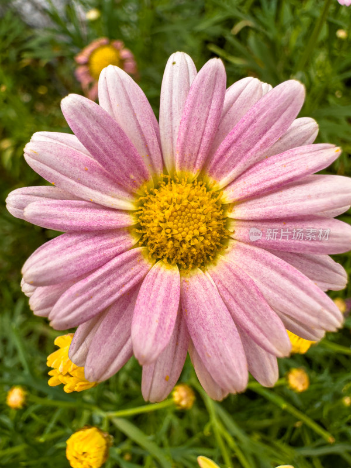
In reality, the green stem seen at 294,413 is 0.002 meters wide.
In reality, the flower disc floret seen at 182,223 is 0.016 meters wide.
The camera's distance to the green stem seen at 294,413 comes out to 0.120 meters.
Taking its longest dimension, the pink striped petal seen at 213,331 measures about 0.020 meters.
